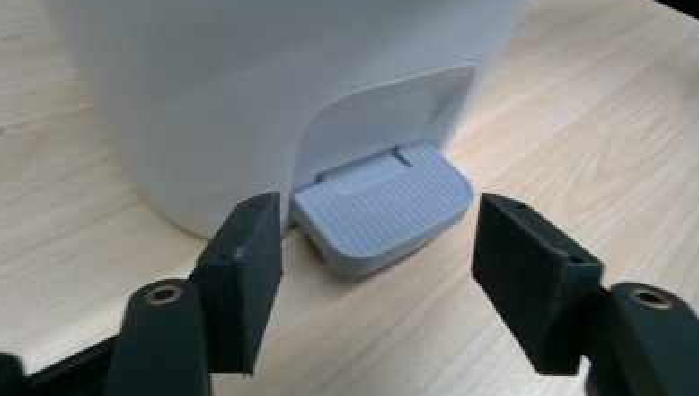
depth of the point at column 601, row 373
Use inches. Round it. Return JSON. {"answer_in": 3}
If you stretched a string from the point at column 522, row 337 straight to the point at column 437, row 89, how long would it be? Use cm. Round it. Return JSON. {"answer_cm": 9}
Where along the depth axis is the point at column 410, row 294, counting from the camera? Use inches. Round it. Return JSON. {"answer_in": 6}
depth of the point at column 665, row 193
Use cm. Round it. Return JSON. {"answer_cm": 23}
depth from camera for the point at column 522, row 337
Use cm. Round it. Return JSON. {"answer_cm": 8}
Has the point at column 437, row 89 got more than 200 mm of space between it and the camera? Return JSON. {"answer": false}
